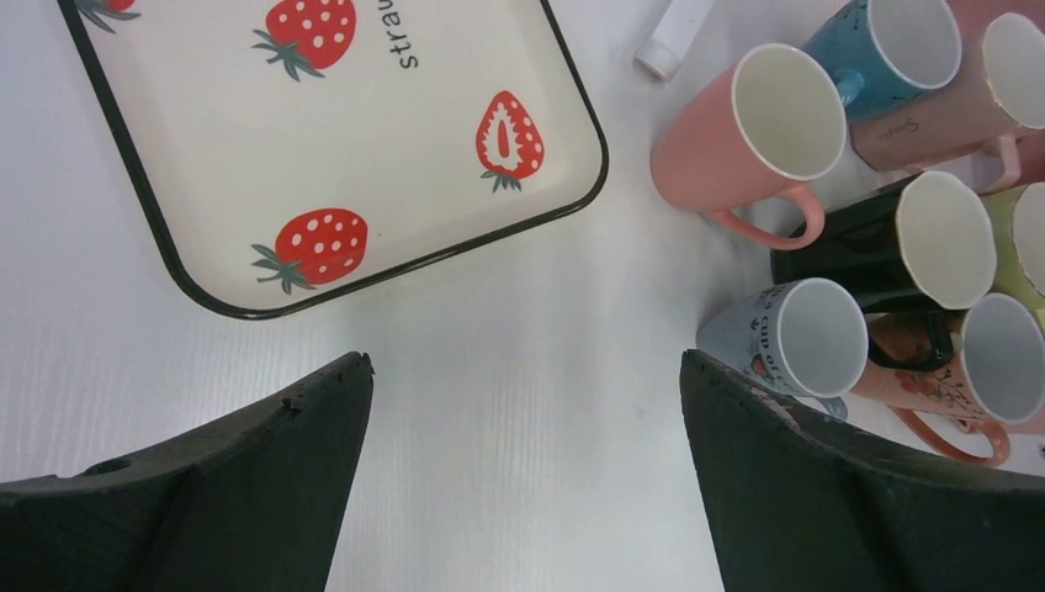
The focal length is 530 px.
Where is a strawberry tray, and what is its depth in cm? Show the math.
Pixel: (354, 135)
Edges: (123, 159), (606, 159)
Apparent span = 606 - 123 = 483 px
Actual span ≈ 27.6 cm
Distance = focal length * actual span / apparent span = 530 * 27.6 / 483 = 30.3 cm
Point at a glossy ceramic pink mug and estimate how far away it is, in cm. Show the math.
Pixel: (735, 141)
Edges: (722, 225), (797, 49)
Apparent span = sqrt((797 - 722)^2 + (225 - 49)^2) = 191 px
Actual span ≈ 11.4 cm
Distance = focal length * actual span / apparent span = 530 * 11.4 / 191 = 31.6 cm
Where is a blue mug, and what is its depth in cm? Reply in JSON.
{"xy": [886, 43], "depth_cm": 35.6}
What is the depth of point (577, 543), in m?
0.328
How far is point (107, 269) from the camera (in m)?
0.267
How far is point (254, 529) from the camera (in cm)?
8.5
